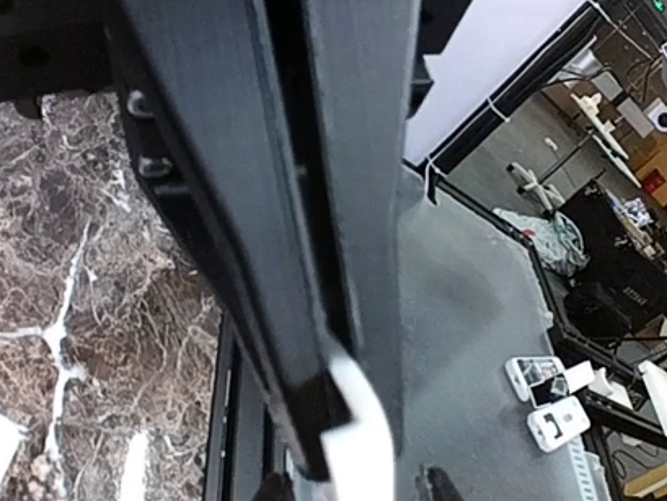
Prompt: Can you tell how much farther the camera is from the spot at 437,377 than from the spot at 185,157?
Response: Just about 469mm.

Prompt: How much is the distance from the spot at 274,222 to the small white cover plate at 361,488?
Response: Around 35mm.

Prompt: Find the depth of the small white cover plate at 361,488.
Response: The camera is 67mm from the small white cover plate at 361,488.

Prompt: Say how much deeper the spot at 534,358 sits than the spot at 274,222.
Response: About 590mm further away.

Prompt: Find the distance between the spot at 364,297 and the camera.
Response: I'd estimate 73mm.

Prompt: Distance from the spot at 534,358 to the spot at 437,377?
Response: Around 191mm, point to point.

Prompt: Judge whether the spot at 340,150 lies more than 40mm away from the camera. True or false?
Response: true

